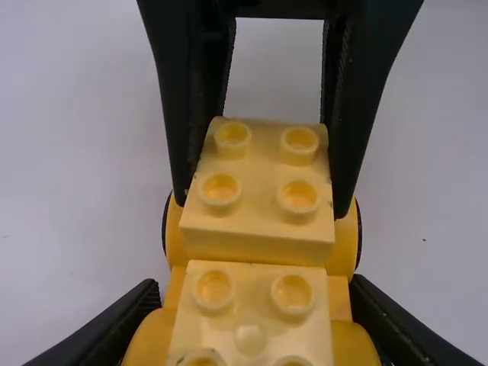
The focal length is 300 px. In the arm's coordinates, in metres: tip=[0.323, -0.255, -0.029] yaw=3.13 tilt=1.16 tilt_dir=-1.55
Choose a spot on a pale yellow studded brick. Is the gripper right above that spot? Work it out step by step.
Pale yellow studded brick: at (248, 313)
Spot straight below the gripper: (252, 293)
Gap right in the image ≈ 0.001 m
Gap up in the image ≈ -0.015 m
Image right, in the arm's axes = (cos(yaw), sin(yaw)) = (cos(3.13), sin(3.13)) = (-1.000, 0.012)
Image up, in the arm's axes = (-sin(yaw), cos(yaw)) = (-0.012, -1.000)
Move = gap right × image right + gap up × image up = 0.001 × (-1.000, 0.012) + (-0.015) × (-0.012, -1.000) = (-0.001, 0.015) m
Target = tip + move = (0.323, -0.255) + (-0.001, 0.015) = (0.322, -0.240) m
Distance to move = √((-0.001)² + 0.015²) = 0.015 m
Lined up (within 0.02 m)? 0.015 < 0.02, so yes
